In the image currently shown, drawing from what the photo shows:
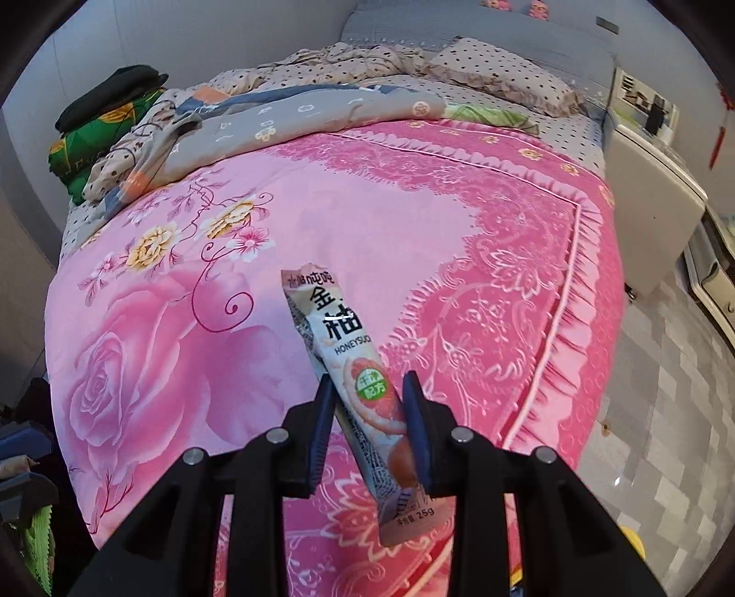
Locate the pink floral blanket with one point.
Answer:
(414, 221)

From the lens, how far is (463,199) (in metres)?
0.329

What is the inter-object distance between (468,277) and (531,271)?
0.232 feet

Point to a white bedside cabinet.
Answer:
(653, 193)

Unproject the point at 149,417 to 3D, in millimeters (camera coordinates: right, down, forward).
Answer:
(-195, 93, 185)

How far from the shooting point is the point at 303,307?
0.417 feet

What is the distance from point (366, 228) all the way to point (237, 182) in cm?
28.7

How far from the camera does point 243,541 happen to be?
0.132ft

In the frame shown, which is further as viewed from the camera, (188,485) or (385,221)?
(385,221)

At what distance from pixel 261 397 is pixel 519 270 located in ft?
0.859

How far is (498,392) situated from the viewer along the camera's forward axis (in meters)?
0.190

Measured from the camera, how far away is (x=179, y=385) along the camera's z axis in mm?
210

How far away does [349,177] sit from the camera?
0.390 meters

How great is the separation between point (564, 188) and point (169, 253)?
61.6 centimetres

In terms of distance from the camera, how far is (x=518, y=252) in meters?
0.265

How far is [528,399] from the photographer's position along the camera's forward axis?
7.28 inches

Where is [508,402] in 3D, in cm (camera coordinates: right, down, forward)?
(10.6, 6.7, 18.5)

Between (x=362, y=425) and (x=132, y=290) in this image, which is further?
(x=132, y=290)

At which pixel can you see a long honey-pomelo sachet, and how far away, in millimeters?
[340, 354], 116 millimeters
